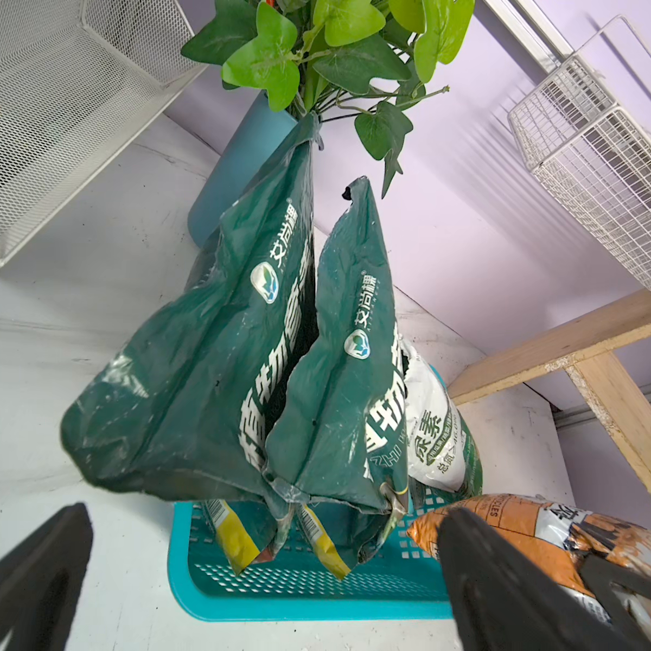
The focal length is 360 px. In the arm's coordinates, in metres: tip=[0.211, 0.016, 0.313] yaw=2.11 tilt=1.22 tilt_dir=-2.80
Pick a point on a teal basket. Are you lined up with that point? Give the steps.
Teal basket: at (393, 588)
Spot straight below the gripper: (101, 607)
Error right in the picture ≈ 0.239 m
Error up in the picture ≈ 0.016 m
Picture right, in the arm's axes = (cos(yaw), sin(yaw)) = (cos(2.11), sin(2.11)) = (-0.513, 0.858)
Picture up, in the arm's axes = (-sin(yaw), cos(yaw)) = (-0.858, -0.513)
Move = error right * picture right + error up * picture up = 0.239 * (-0.513, 0.858) + 0.016 * (-0.858, -0.513) = (-0.136, 0.197) m
New position = tip + move = (0.211, 0.016) + (-0.136, 0.197) = (0.075, 0.213) m
Distance to move = sqrt((-0.136)^2 + 0.197^2) = 0.239 m
Lined up (within 0.02 m)? 0.239 >= 0.02, so no
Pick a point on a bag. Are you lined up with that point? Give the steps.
Bag: at (335, 446)
Spot straight below the gripper: (101, 607)
Error right in the picture ≈ 0.076 m
Error up in the picture ≈ 0.059 m
Picture right, in the arm's axes = (cos(yaw), sin(yaw)) = (cos(2.11), sin(2.11)) = (-0.513, 0.858)
Picture up, in the arm's axes = (-sin(yaw), cos(yaw)) = (-0.858, -0.513)
Move = error right * picture right + error up * picture up = 0.076 * (-0.513, 0.858) + 0.059 * (-0.858, -0.513) = (-0.090, 0.035) m
New position = tip + move = (0.211, 0.016) + (-0.090, 0.035) = (0.121, 0.051) m
Distance to move = sqrt((-0.090)^2 + 0.035^2) = 0.097 m
Lined up (within 0.02 m)? 0.097 >= 0.02, so no
